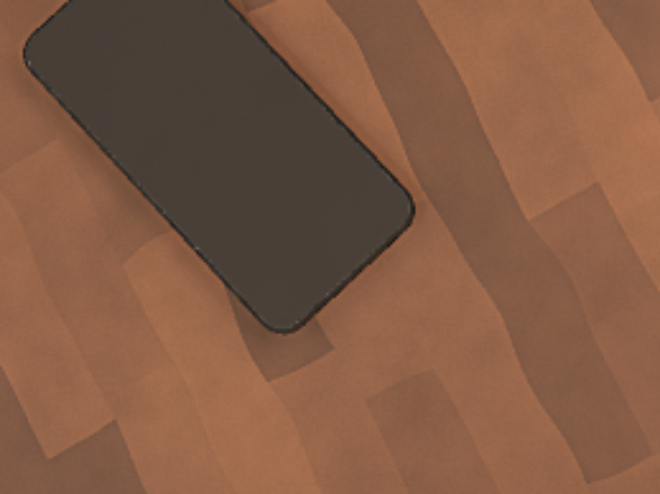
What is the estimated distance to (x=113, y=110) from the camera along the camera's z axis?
1.975ft

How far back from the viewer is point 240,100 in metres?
0.599

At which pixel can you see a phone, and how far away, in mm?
(220, 133), 598 mm

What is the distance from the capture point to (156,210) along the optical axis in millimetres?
599

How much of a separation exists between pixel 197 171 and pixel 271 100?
0.037 metres

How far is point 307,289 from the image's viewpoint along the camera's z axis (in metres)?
0.590

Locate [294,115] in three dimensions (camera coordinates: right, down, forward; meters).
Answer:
(-0.013, -0.047, 0.597)

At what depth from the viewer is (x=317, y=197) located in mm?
593

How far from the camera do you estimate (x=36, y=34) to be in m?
0.607

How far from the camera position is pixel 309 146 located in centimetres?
59.5

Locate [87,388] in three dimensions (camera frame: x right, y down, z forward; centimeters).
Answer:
(-8.8, 5.1, 60.0)

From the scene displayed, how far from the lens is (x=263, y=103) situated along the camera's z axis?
23.55 inches
